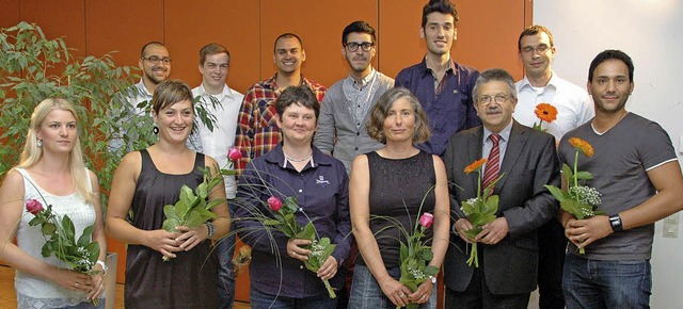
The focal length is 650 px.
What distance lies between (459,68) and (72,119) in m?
2.08

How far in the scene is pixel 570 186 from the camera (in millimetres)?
2816

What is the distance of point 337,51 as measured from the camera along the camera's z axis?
5012 millimetres

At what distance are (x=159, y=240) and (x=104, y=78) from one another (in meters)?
1.58

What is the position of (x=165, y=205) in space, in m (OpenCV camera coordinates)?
(-0.73, 0.21, 2.72)

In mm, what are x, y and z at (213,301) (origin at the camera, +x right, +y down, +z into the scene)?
(-569, 654, 2896)

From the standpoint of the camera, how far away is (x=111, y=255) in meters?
4.30

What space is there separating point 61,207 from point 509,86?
205 centimetres

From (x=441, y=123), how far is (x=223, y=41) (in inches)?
101

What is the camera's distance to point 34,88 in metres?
3.42

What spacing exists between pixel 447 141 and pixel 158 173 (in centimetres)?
160

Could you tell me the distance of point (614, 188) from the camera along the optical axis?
2.84m

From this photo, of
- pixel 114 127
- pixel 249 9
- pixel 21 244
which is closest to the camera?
pixel 21 244

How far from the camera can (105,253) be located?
2.88m

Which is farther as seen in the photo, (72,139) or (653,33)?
(653,33)

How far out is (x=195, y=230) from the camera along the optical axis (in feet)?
8.92

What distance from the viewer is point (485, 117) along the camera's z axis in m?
3.02

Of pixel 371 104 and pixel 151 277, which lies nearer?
pixel 151 277

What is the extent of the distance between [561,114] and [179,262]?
223 cm

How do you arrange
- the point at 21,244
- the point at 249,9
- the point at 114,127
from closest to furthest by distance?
1. the point at 21,244
2. the point at 114,127
3. the point at 249,9

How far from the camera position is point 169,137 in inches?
111

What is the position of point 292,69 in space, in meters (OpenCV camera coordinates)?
(-0.32, -0.55, 4.22)

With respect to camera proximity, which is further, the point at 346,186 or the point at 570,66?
the point at 570,66
